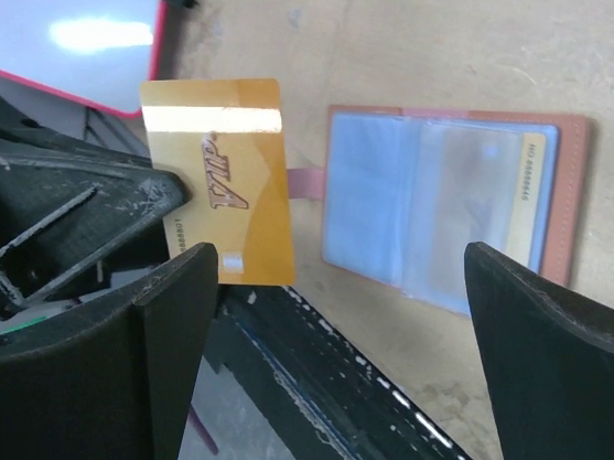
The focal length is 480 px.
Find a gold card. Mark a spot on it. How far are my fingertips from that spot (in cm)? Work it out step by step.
Where the fingertips would meet: at (339, 252), depth ≈ 15.0 cm
Gold card: at (211, 118), depth ≈ 17.5 cm
Forward = object depth − fingertip depth = 17.5 − 15.0 = 2.5 cm
Right of the fingertips ≈ -4.7 cm
Down from the fingertips ≈ -4.6 cm
Straight-line distance = √(forward² + right² + down²) = √(2.5² + (-4.7)² + (-4.6)²) = 7.0 cm
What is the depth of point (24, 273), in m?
0.192
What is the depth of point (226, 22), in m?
0.395
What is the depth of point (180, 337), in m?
0.115
